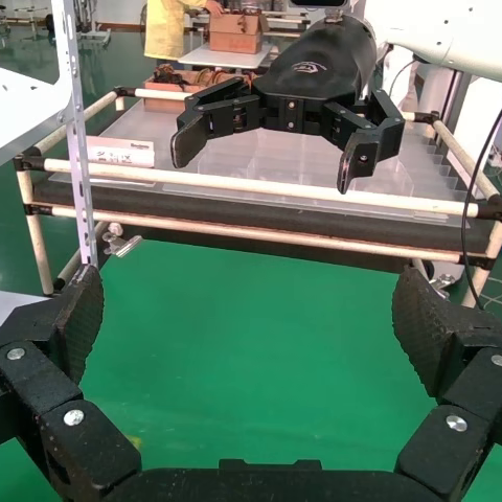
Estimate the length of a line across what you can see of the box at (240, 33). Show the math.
True size: about 38.3 cm
Edge pixels: (211, 31), (262, 35)
Size in pixels = sqrt((262 - 211)^2 + (35 - 31)^2) = 51 px
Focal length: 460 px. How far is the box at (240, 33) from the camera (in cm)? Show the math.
Depth = focal length * true size / size in pixels = 460 * 38.3 / 51 = 345.5 cm
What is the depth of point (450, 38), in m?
0.51
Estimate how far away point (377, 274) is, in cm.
80.3
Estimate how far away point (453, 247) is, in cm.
96.5
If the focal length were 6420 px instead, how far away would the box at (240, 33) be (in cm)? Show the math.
Depth = focal length * true size / size in pixels = 6420 * 38.3 / 51 = 4821.3 cm
